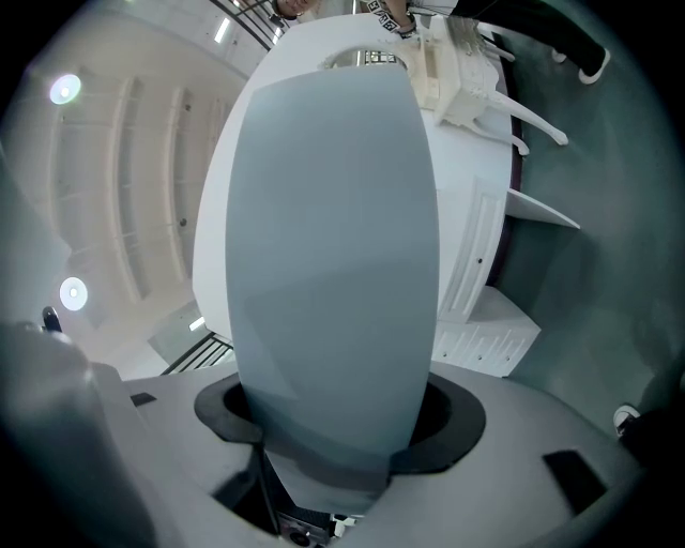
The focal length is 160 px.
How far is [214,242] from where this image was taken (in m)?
1.647

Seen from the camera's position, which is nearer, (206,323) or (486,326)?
(486,326)

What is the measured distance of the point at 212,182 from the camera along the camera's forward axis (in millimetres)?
1388

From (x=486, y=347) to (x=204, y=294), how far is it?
3.256 meters

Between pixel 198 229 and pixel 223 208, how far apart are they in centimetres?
63.0

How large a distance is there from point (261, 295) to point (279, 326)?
0.046 feet

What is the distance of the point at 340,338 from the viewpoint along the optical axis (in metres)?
0.058

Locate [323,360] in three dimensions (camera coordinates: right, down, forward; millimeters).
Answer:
(-7, 33, 59)

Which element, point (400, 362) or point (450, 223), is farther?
point (450, 223)

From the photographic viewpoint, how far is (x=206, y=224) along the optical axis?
159.7 cm

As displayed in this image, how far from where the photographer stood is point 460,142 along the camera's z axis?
2.493ft

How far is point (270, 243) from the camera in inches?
2.25

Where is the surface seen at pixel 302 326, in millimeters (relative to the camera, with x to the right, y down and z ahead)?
(-15, 20, 59)

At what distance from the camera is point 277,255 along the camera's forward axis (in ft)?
0.188

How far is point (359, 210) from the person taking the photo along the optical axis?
55mm

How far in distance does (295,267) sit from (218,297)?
259.3 cm

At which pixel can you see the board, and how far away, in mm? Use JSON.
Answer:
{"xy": [332, 236], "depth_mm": 56}
